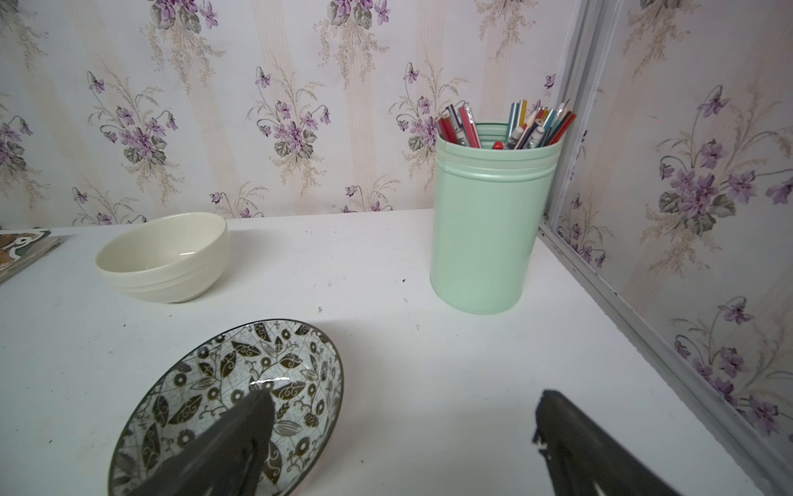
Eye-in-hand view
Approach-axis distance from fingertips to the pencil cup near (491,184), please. 15.3 cm
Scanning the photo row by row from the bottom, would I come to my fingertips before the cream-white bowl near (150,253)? yes
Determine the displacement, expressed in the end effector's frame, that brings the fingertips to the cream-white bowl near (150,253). left: 29.6 cm, down: 6.5 cm and forward: 22.2 cm
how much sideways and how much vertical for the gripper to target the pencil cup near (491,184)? right: 7.0 cm and up: 3.1 cm
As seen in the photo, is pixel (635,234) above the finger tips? yes
